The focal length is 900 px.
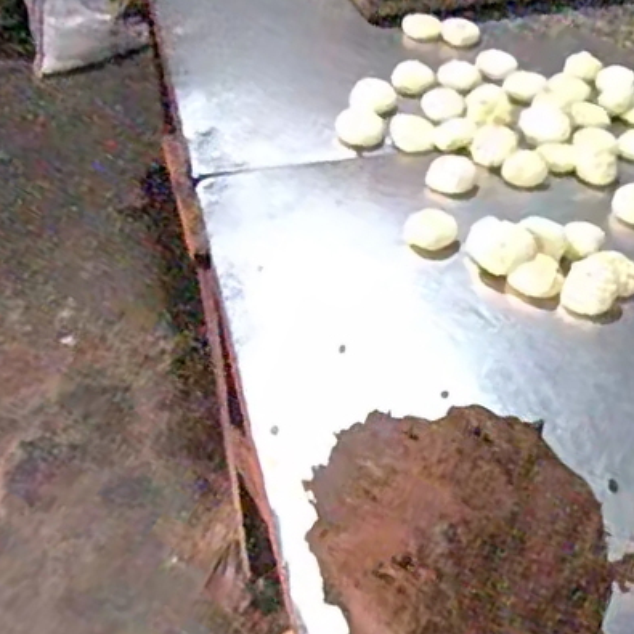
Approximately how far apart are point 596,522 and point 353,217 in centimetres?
50.6

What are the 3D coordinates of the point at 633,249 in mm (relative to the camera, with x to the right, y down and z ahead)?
(367, -78, 1004)

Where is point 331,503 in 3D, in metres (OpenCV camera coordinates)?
(0.013, 0.155, 0.764)

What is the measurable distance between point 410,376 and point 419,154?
0.383 metres

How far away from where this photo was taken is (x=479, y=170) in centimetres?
108.3

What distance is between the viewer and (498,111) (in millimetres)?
1179

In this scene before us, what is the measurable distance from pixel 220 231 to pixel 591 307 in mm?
434

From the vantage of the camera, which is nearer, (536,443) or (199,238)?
(536,443)

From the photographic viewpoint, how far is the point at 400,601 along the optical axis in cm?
64.0

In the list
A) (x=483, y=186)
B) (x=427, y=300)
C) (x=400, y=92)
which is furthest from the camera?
(x=400, y=92)

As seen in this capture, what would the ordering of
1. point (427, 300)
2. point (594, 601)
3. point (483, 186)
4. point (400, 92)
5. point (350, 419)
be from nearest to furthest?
point (594, 601) → point (350, 419) → point (427, 300) → point (483, 186) → point (400, 92)

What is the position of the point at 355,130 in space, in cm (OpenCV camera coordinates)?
(5.1, -24.6, 117.6)

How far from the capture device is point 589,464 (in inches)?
30.98

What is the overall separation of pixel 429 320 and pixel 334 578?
31.6 cm

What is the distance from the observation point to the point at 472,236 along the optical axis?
986 mm

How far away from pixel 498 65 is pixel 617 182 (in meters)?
0.282

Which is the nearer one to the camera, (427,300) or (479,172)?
(427,300)

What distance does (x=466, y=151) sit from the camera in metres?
1.123

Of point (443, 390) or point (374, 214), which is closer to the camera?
point (443, 390)

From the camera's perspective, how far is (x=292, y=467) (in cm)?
79.5

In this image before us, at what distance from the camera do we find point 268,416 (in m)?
0.846

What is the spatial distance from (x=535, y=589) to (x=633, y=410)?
0.861 feet

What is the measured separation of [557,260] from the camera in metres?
0.945
